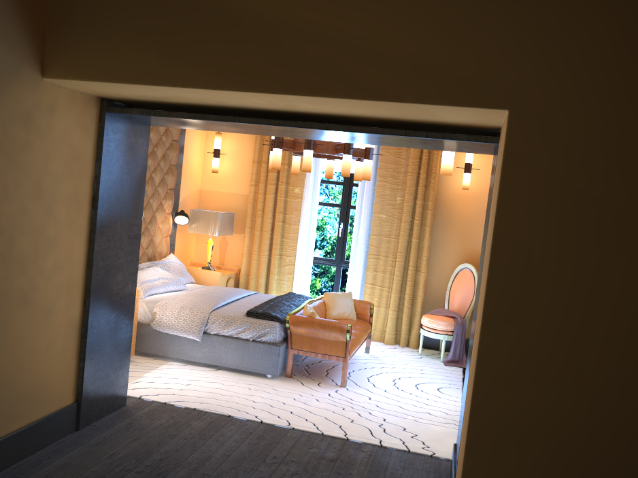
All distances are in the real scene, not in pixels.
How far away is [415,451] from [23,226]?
295cm

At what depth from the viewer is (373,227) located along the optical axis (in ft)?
25.1

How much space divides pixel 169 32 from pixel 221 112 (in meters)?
0.84

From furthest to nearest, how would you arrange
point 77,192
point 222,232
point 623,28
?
point 222,232 → point 77,192 → point 623,28

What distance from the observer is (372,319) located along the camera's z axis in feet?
22.9

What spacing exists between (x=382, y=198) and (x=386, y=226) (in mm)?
363

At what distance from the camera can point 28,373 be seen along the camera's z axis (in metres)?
3.51

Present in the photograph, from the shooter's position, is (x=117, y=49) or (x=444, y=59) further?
(x=117, y=49)

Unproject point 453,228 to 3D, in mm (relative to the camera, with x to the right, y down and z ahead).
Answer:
(1681, -127, 7548)

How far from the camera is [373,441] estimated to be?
171 inches

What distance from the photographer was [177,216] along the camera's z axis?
297 inches

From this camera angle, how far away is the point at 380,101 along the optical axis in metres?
2.92

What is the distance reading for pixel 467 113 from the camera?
298 cm

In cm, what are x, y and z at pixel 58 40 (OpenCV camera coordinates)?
(-142, -109, 331)

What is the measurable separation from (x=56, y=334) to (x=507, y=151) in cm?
284

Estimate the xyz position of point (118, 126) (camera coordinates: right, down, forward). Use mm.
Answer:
(-1341, -749, 4033)

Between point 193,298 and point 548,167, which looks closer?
point 548,167

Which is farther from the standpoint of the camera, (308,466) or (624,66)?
(308,466)

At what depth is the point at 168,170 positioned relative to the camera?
7222 millimetres

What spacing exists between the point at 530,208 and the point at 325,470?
2.13m

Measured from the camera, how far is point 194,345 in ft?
18.8

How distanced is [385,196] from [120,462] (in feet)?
15.9

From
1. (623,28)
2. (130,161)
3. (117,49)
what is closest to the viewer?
(623,28)
